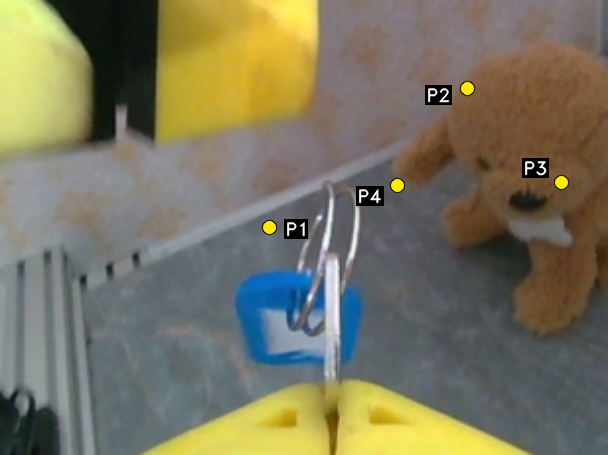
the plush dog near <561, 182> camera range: 41 cm
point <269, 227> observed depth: 69 cm
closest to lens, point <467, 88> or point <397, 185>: point <467, 88>
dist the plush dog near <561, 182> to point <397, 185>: 28 cm
